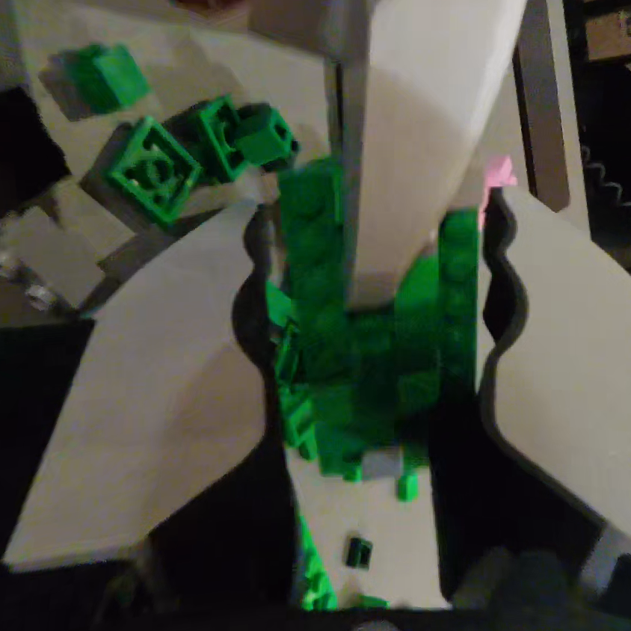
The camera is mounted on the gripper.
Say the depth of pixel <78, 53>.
It's roughly 11 centimetres from the lens.
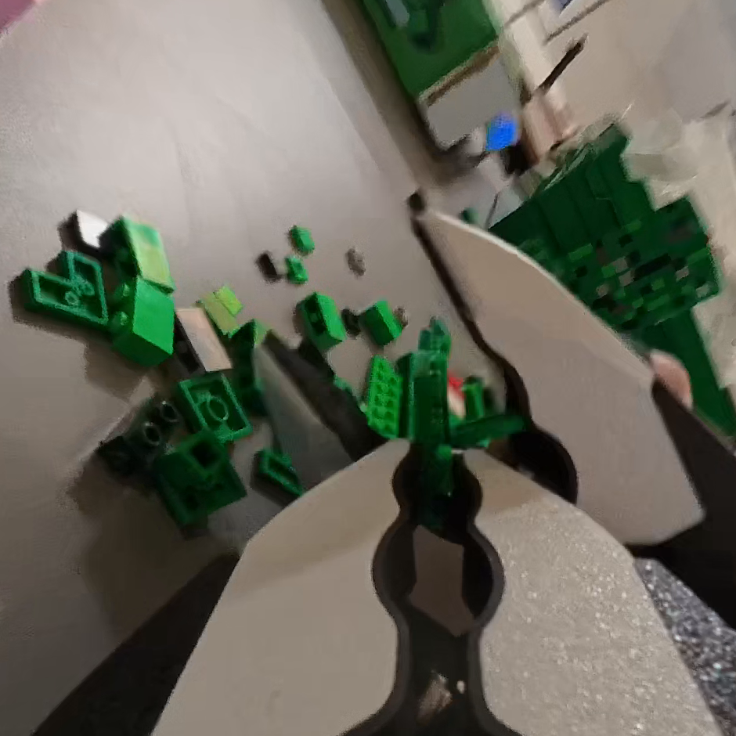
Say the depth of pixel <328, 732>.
It's roughly 6 centimetres from the lens.
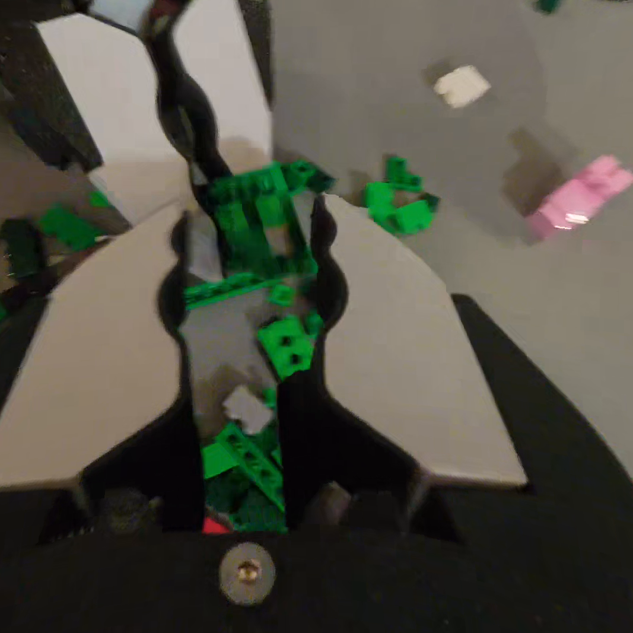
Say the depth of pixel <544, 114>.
It's roughly 26 centimetres from the lens.
